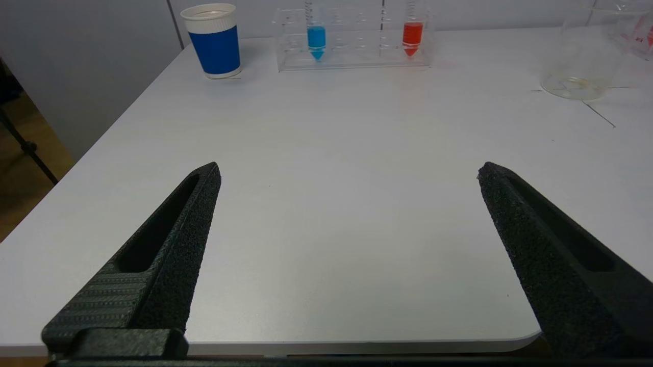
please estimate depth for the spot at column 31, row 172
Use inches. Answer in JSON. Answer: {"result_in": 70.5}
Checking: how far is the spot at column 559, row 154 from my camera right now? Use inches. Answer in JSON. Answer: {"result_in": 13.5}
Depth reading at the spot at column 101, row 226? Use inches. Answer in JSON. Answer: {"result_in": 11.5}
the depth at the spot at column 400, row 72? Use inches. Answer in JSON. Answer: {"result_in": 20.1}
Given the spot at column 85, row 260 and the spot at column 575, row 143, return the one closer to the camera. Answer in JSON. Answer: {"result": "spot at column 85, row 260"}
Can you estimate how far the spot at column 85, row 260 is from the spot at column 575, row 143? Use inches. Answer in JSON. Answer: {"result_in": 19.2}
The spot at column 559, row 154 to the spot at column 31, row 172, how far? Use inches. Answer in JSON. Answer: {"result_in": 92.4}
